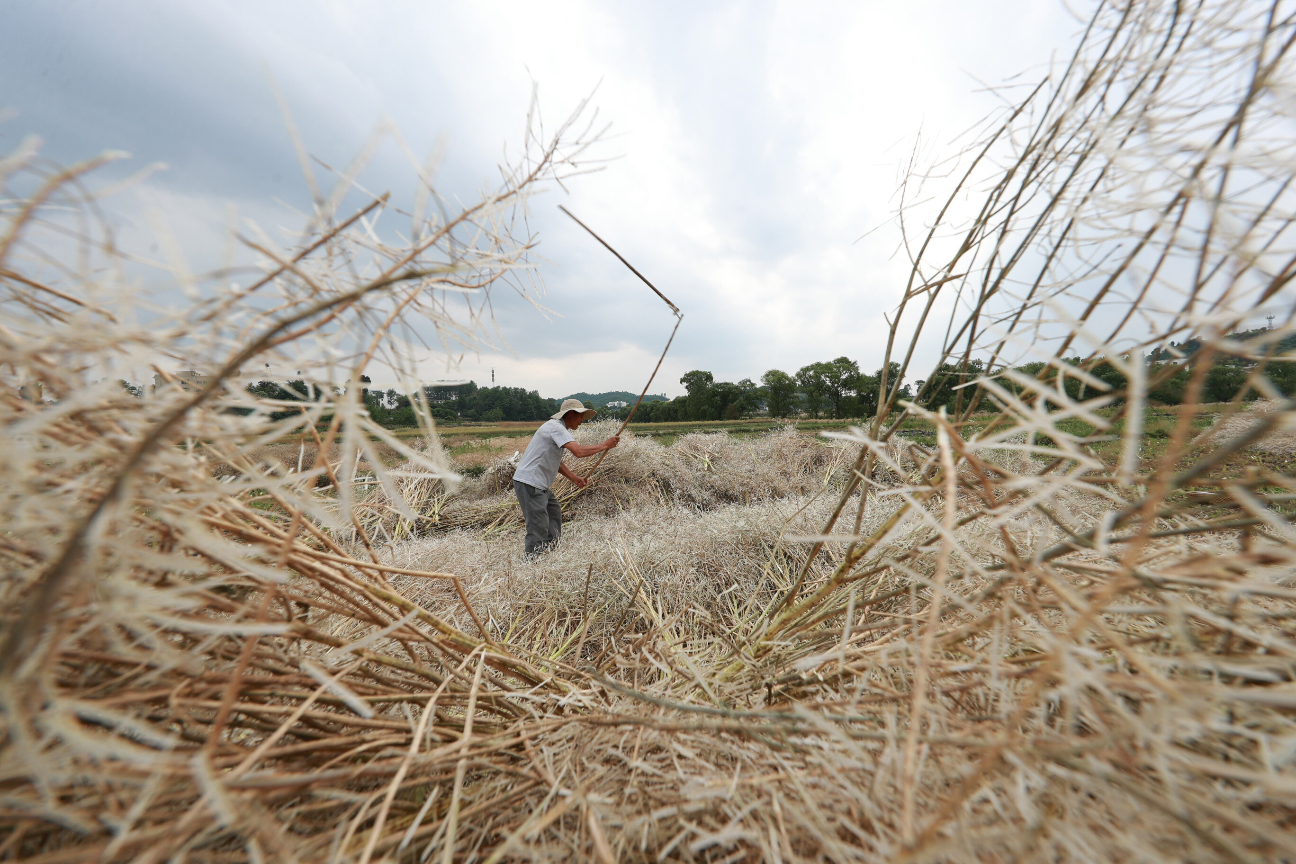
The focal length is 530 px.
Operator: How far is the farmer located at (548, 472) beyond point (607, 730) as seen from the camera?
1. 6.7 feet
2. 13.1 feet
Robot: 1
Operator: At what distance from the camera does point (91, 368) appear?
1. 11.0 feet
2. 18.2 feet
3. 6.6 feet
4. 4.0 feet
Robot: 3
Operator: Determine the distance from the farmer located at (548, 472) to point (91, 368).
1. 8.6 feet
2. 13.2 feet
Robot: 1
